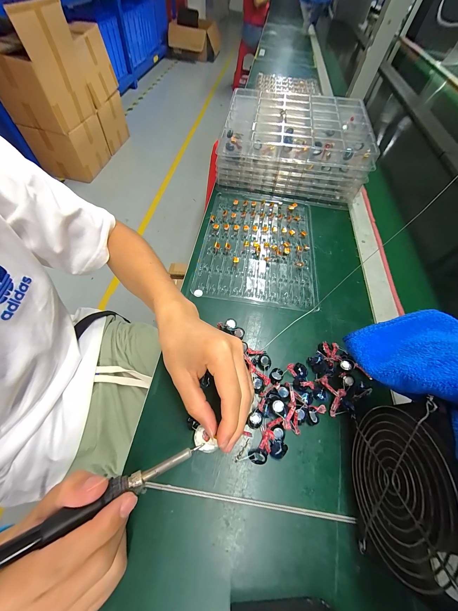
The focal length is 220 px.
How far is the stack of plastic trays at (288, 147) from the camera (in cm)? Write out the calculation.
Endpoints: (219, 138), (378, 157)
True span ≈ 35.7 cm
Apparent span = √((378 − 219)² + (157 − 138)²) = 160 px
Depth = focal length × true span ÷ apparent span = 220 × 35.7 ÷ 160 = 49.1 cm
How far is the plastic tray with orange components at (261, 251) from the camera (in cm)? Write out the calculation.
Endpoints: (190, 286), (317, 286)
True span ≈ 22.8 cm
Apparent span = 317 − 190 = 127 px
Depth = focal length × true span ÷ apparent span = 220 × 22.8 ÷ 127 = 39.5 cm
